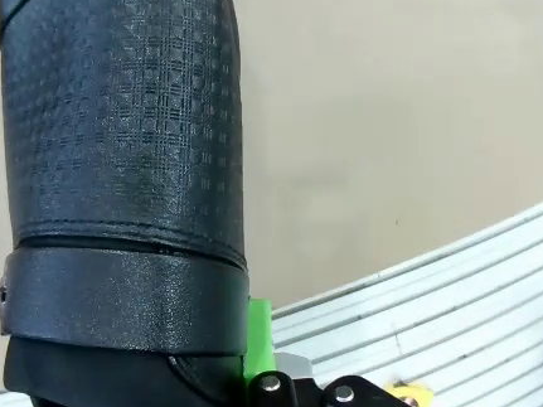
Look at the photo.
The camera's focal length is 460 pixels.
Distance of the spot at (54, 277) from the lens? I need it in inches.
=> I'd estimate 3.5 inches.
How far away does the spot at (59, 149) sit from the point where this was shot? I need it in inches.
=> Maybe 3.8 inches.
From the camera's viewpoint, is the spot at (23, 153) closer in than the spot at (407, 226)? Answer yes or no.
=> yes
